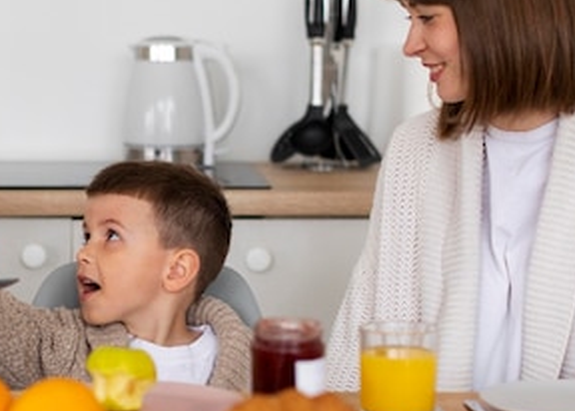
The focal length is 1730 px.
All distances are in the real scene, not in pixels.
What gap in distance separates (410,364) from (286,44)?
6.92ft

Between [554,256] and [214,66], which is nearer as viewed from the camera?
[554,256]

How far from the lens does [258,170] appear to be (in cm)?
353

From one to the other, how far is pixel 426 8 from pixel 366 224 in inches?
32.9

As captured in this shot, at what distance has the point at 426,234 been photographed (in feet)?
8.17

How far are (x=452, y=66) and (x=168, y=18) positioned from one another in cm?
138

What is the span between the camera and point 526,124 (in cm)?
247

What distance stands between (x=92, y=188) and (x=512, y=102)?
1.93 feet

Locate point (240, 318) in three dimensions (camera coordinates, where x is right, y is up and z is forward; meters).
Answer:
(-0.06, -0.15, 2.37)

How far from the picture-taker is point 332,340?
8.34ft

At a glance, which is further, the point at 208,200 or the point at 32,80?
the point at 32,80

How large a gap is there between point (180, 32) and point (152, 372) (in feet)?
6.76

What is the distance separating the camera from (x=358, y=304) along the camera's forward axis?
2544mm

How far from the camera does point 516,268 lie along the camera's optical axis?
2.46m

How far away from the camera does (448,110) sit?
2.50 m

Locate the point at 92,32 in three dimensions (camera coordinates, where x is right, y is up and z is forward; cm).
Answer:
(-42, 37, 368)

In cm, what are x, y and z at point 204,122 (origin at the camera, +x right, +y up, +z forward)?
(-17, 17, 349)

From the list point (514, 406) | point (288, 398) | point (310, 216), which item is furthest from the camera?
point (310, 216)

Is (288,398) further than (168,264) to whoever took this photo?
No

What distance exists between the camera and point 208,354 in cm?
230

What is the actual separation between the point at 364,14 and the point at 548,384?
1929 mm

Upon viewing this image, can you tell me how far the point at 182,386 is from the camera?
1846 mm

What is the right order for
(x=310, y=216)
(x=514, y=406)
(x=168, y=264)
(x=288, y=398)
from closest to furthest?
1. (x=288, y=398)
2. (x=514, y=406)
3. (x=168, y=264)
4. (x=310, y=216)
